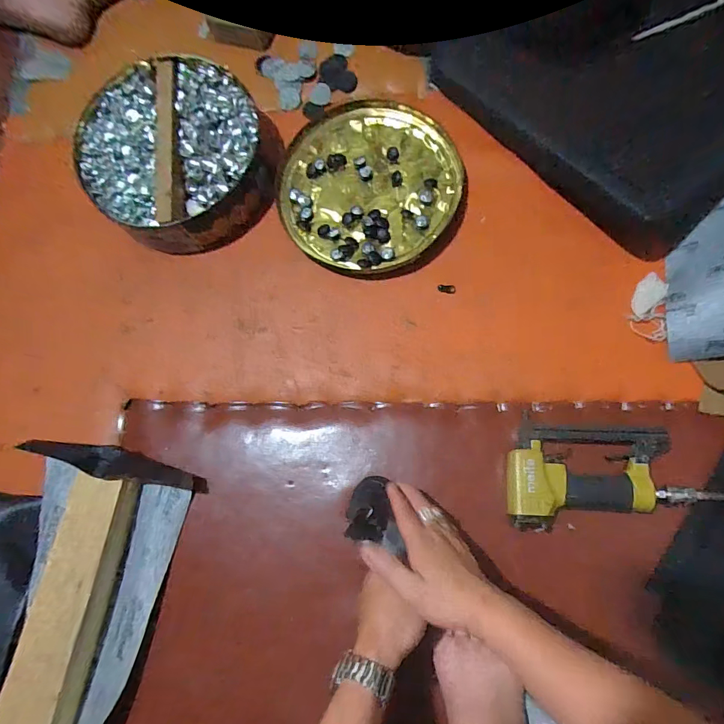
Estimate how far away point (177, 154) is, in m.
0.566
